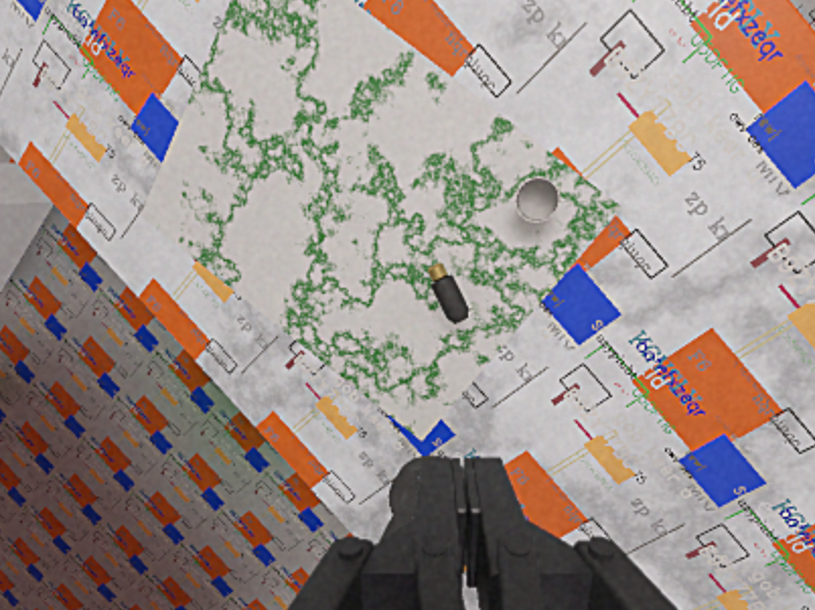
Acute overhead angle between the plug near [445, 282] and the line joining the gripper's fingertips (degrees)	62
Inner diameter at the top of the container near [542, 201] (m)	0.031
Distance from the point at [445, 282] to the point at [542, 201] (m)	0.102
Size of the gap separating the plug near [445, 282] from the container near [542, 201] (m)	0.076
